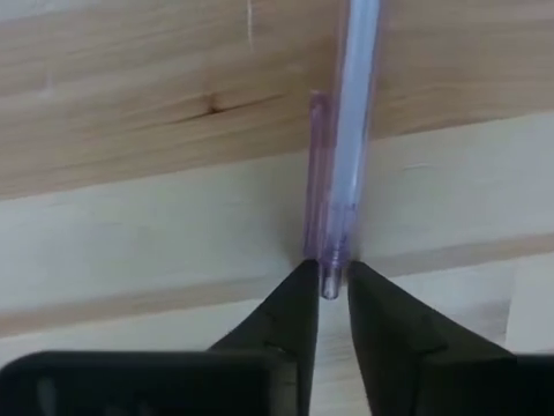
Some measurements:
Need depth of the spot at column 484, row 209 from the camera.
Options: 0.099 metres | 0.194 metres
0.099 metres
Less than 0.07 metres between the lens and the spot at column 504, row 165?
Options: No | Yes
No
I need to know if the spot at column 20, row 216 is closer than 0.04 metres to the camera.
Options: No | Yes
No
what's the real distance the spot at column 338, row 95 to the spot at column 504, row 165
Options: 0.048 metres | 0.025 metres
0.048 metres
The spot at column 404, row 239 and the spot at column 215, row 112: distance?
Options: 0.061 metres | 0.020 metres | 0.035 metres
0.061 metres
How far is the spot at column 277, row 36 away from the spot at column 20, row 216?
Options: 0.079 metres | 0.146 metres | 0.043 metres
0.079 metres
